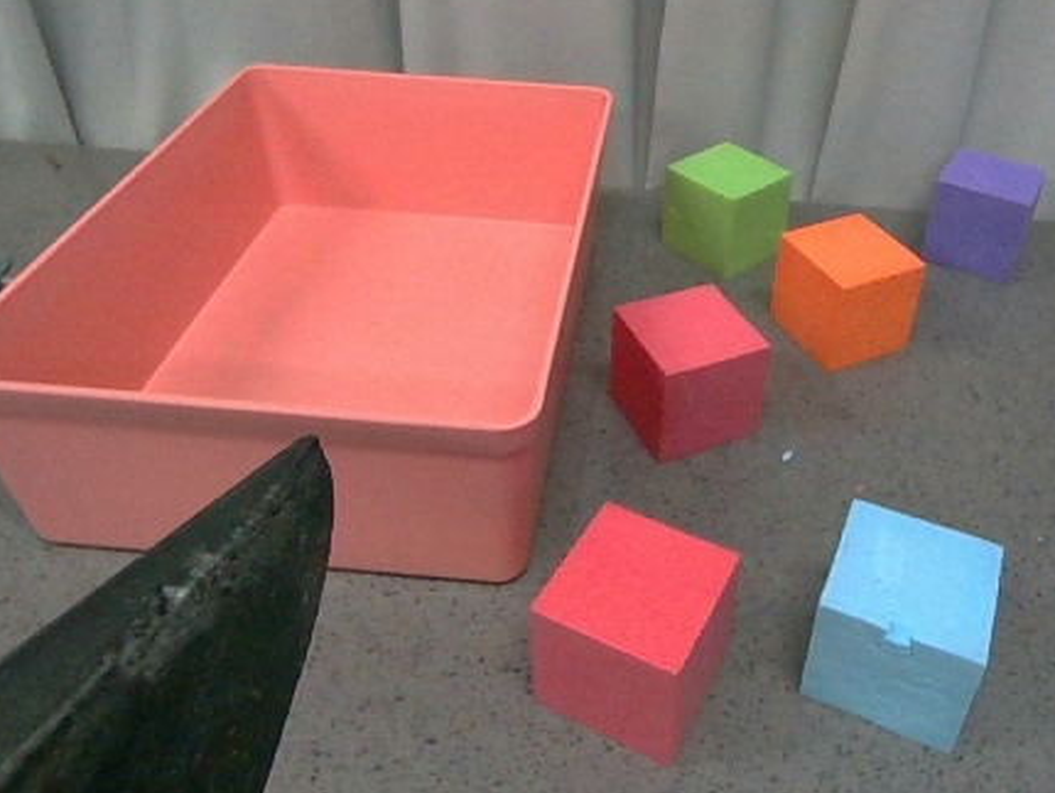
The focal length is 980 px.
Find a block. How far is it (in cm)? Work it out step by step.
Pixel: (631, 619)
Endpoints: (583, 726), (676, 531)
Apparent size = sqrt((676 - 583)^2 + (726 - 531)^2) = 216 px
True size: about 8.1 cm
Distance = focal length * true size / apparent size = 980 * 8.1 / 216 = 36.8 cm
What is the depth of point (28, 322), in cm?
42.3
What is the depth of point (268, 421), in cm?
36.7
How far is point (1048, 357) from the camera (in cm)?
59.3
